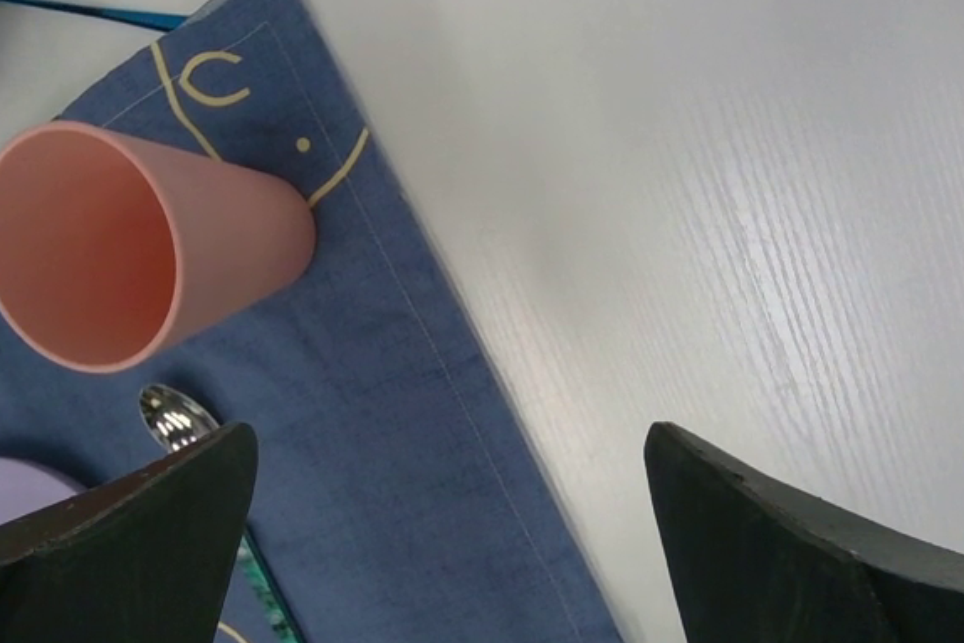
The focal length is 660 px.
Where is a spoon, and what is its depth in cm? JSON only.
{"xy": [175, 418], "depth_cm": 36.5}
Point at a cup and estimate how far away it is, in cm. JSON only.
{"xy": [120, 242], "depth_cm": 29.0}
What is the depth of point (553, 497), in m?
0.340
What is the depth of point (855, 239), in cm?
28.7
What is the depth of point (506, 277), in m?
0.325
